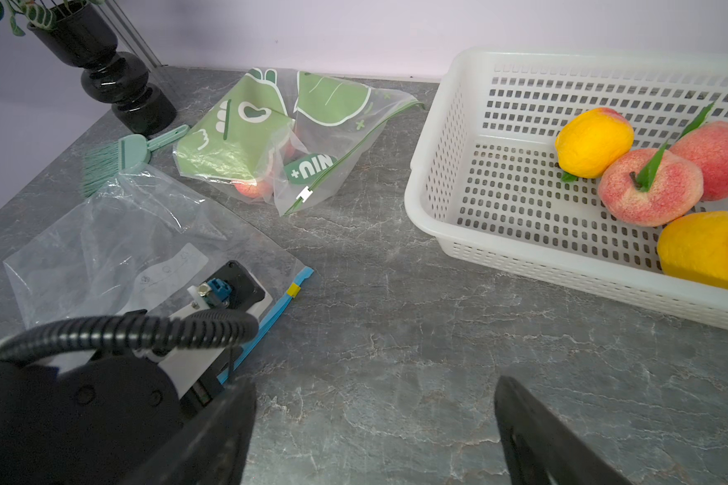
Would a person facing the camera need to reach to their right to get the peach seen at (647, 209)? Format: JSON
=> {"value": "no"}
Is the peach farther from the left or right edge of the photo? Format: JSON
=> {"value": "left"}
